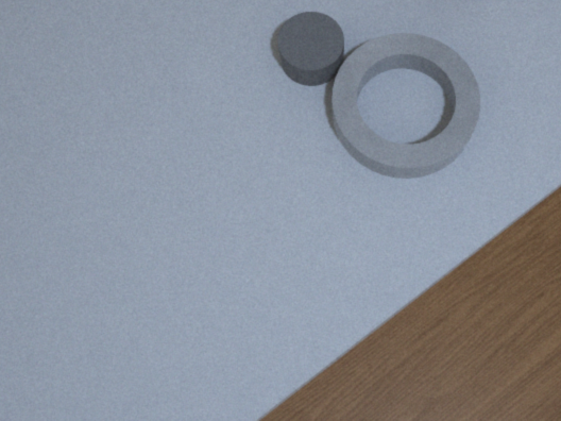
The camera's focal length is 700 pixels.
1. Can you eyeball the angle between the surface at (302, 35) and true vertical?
~90°
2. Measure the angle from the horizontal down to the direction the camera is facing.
~73°
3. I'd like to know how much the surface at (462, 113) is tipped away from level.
~0°
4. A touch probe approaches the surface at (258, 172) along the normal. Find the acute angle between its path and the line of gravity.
~0°
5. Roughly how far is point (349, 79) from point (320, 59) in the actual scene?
~3 cm
